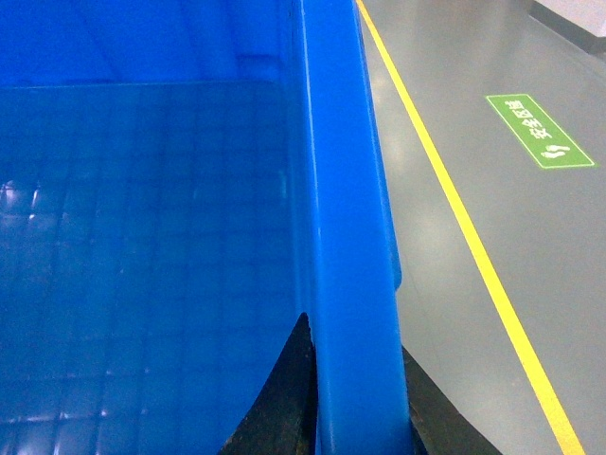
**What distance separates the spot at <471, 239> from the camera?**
about 1485 mm

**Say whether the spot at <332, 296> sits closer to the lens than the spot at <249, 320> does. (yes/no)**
yes

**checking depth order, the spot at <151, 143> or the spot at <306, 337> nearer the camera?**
the spot at <306, 337>

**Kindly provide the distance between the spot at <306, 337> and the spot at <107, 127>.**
about 264 mm

